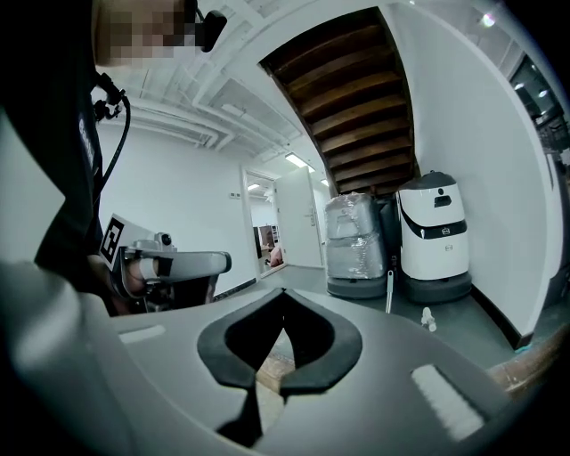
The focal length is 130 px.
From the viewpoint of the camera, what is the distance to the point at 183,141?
57.29 inches

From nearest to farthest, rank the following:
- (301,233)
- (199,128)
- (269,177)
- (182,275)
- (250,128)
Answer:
(182,275), (199,128), (250,128), (301,233), (269,177)

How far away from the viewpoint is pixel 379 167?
162.3cm

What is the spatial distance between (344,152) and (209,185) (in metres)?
1.98

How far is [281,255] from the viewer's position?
3.10m

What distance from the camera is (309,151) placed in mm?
3072

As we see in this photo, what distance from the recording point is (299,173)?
2.63 metres

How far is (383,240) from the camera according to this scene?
1216 mm

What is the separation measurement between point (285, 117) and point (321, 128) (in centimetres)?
58.7

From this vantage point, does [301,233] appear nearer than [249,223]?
No

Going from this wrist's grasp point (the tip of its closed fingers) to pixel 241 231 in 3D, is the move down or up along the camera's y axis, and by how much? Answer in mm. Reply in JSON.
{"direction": "down", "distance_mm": 110}

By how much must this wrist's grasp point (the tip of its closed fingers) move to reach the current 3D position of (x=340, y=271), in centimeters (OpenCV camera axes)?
(58.9, 46.8, 117.8)

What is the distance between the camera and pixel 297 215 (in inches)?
107.35

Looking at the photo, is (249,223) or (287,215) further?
(287,215)

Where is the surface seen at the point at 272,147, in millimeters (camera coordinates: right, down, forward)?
(-215, -1374, 2313)

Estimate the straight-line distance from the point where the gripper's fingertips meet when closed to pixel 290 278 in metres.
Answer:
2.25

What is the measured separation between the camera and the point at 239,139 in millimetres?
2108

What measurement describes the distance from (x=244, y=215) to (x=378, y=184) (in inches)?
90.85

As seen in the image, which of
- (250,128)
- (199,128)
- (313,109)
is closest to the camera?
(313,109)

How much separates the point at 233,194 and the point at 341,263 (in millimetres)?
1849

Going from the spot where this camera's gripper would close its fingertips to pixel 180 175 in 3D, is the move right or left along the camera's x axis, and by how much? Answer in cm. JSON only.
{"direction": "left", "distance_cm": 134.0}

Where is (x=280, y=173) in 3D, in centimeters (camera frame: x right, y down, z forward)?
(-11.1, -119.8, 324.4)

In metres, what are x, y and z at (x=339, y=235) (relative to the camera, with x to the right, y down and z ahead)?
(0.554, 0.146, 1.285)

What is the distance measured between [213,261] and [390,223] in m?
2.10

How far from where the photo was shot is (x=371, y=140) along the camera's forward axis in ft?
4.55

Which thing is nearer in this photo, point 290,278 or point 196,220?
point 196,220

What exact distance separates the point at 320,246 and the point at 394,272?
1.30 m
